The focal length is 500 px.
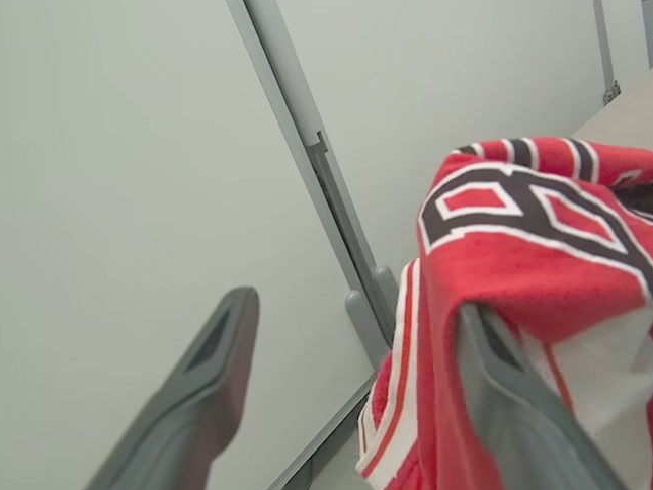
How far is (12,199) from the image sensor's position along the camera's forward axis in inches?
20.96

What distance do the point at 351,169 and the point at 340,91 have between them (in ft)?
0.404

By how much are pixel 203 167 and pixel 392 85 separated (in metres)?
0.386

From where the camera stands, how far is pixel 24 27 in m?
0.534

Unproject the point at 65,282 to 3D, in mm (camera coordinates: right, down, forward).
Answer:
(-286, 42, 566)

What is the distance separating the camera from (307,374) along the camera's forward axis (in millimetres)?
779

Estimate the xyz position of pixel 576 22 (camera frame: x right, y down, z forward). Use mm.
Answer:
(660, -588, 1268)

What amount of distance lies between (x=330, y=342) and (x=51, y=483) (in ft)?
1.362

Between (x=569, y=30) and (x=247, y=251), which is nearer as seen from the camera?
(x=247, y=251)

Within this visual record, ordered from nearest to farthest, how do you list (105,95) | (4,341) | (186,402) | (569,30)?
(186,402) → (4,341) → (105,95) → (569,30)

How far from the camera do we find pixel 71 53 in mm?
562

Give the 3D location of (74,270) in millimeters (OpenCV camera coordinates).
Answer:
(-278, 29, 570)

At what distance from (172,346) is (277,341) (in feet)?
0.522

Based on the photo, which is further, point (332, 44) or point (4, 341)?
point (332, 44)

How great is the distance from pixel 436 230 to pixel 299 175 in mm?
658

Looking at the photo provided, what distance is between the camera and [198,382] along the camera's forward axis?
0.083 m

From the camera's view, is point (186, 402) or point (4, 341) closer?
point (186, 402)

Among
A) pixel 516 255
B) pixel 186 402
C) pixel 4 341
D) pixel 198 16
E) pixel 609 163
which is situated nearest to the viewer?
pixel 186 402

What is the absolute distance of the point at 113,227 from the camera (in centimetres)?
59.6

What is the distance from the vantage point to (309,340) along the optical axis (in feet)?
2.558

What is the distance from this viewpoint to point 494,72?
3.450 ft

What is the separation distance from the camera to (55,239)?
21.99 inches

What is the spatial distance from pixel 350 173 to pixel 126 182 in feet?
1.163
